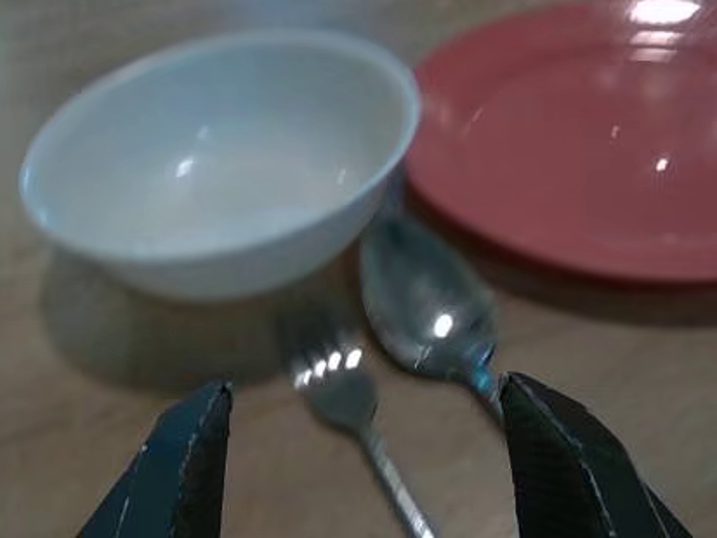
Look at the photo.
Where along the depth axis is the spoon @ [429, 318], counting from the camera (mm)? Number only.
241
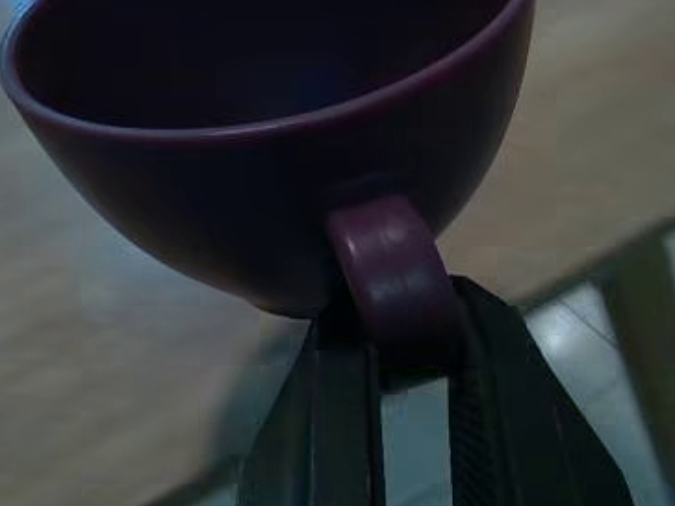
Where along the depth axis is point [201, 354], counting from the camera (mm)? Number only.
209
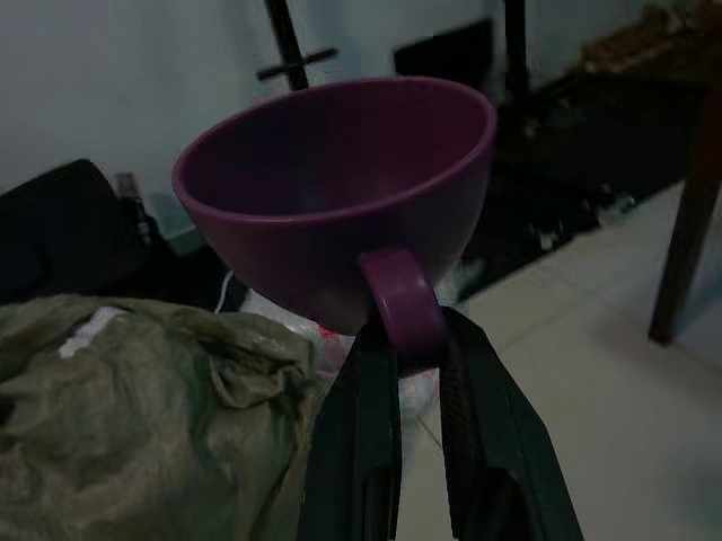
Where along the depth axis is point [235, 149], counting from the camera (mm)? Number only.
154
